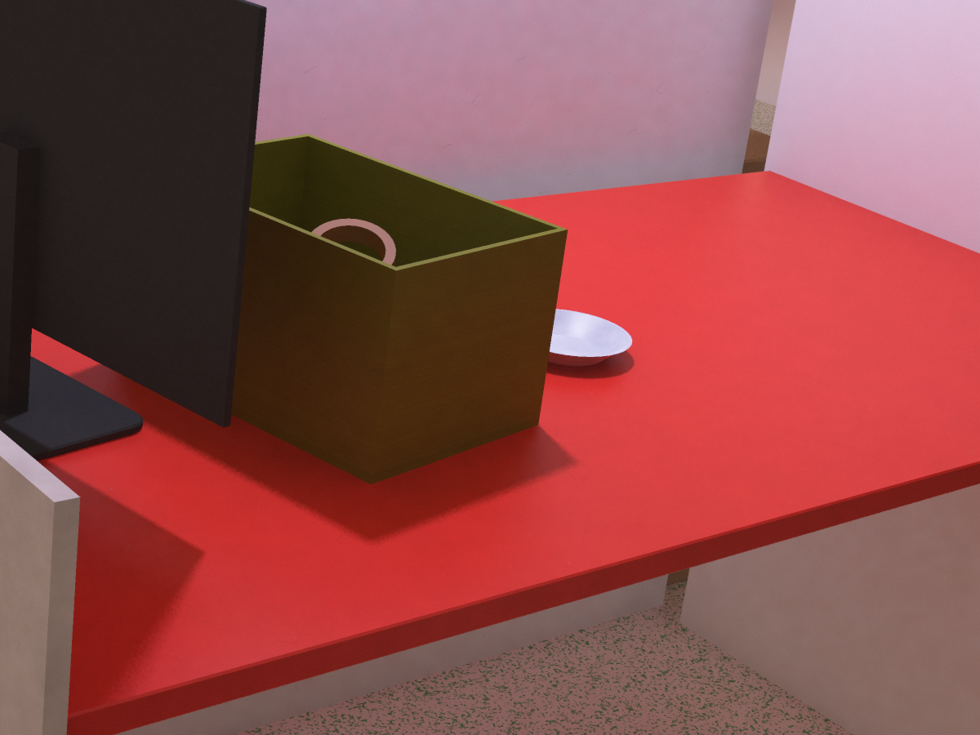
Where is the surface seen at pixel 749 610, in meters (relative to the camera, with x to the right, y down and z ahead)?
(0.454, 0.425, 3.378)

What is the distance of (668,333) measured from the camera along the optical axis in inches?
93.96

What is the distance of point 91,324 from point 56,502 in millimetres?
492

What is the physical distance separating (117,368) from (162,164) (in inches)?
8.41

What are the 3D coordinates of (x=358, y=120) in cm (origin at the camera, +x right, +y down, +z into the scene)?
(-18.5, -34.7, 270.9)

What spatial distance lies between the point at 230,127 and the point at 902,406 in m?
0.973

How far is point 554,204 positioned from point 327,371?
1.034 metres

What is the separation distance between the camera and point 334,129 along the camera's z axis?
105.84 inches

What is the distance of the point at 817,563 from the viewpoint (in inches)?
127.52

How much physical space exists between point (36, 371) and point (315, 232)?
33.0 centimetres

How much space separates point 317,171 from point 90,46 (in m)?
0.494

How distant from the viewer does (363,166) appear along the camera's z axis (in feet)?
7.030

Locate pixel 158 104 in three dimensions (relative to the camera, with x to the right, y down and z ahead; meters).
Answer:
(-0.289, -0.230, 1.683)

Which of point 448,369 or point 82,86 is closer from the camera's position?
point 82,86

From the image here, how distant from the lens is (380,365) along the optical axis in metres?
1.828

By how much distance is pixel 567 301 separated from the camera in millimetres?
2449

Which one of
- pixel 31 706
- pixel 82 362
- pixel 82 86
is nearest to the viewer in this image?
pixel 31 706

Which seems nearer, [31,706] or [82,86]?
[31,706]

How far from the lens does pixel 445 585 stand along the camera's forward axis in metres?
1.697

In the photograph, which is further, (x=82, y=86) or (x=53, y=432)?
(x=53, y=432)

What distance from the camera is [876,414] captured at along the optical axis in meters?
2.221

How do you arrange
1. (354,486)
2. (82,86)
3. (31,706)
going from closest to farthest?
(31,706) < (82,86) < (354,486)

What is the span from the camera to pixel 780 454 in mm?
2073
